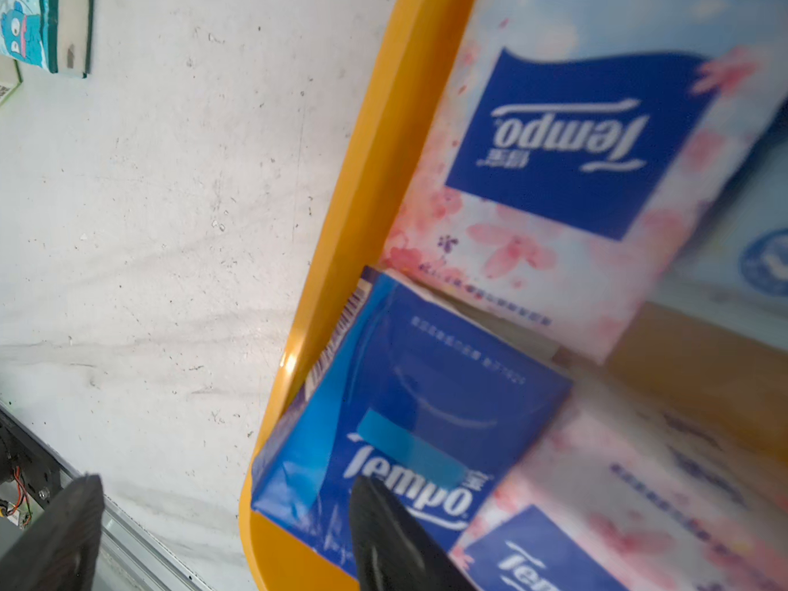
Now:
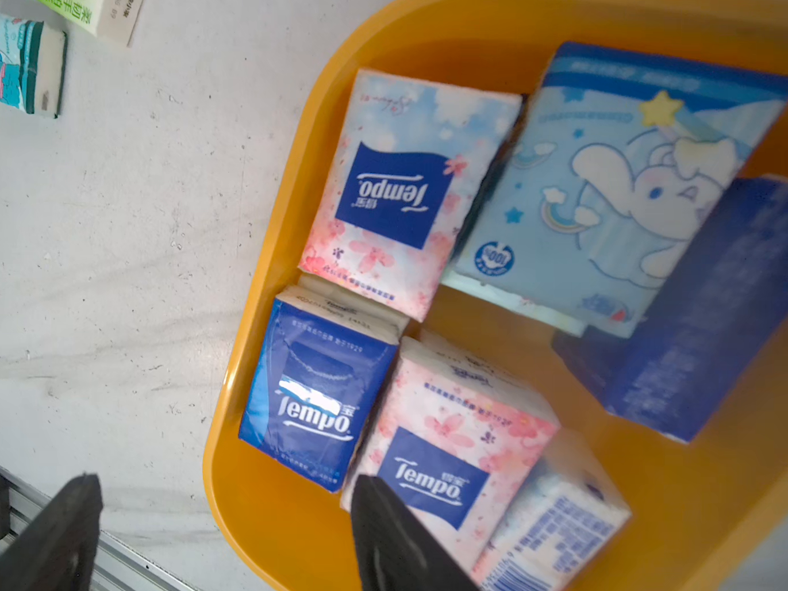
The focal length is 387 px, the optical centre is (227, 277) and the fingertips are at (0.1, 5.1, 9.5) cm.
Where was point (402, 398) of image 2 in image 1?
[556, 468]
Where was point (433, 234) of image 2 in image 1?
[650, 213]
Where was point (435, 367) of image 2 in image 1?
[642, 444]
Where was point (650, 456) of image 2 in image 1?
out of view
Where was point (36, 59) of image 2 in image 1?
[56, 5]
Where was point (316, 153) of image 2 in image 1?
[413, 88]
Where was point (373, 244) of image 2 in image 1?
[517, 230]
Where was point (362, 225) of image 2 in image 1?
[497, 198]
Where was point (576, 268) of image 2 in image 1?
out of view
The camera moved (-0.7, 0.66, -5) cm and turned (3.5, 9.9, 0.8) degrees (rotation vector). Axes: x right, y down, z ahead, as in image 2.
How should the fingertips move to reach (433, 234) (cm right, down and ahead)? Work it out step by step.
In image 1: (650, 213)
Lens distortion: small
With the camera's turn undone = (650, 213) rotated by (-3.5, -9.9, -0.8) degrees = (523, 240)
Parallax in x = 523 − 433 = 90 px
Pixels from centre = 523 − 227 = 296 px
Depth = (focal length × move right − pixels from centre × move ahead) ÷ parallax = (387 × (-0.7) − 296 × (-5)) ÷ 90 = (-270.9 − (-1480)) ÷ 90 = 1209.1 ÷ 90 = 13.4 cm
Right of the camera = (x − centre x) × depth ÷ focal length = (433 − 227) × 13.4 ÷ 387 = 7.1 cm
Down from the camera = (y − centre y) × depth ÷ focal length = (234 − 277) × 13.4 ÷ 387 = -1.5 cm
From the fingertips = (right, down, depth) − fingertips = (7.1, -1.5, 13.4) − (0.1, 5.1, 9.5) = (7.0, -6.6, 3.9) cm
Between the fingers? no
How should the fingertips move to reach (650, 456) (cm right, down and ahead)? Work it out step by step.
In image 1: out of view, so can't triangulate
Depth ≈ 14.1 cm
Right of the camera ≈ 15.5 cm
Down from the camera ≈ 6.1 cm
From the fingertips = (right, down, depth) − fingertips = (15.5, 6.1, 14.1) − (0.1, 5.1, 9.5) = (15.4, 1.0, 4.6) cm
Between the fingers? no
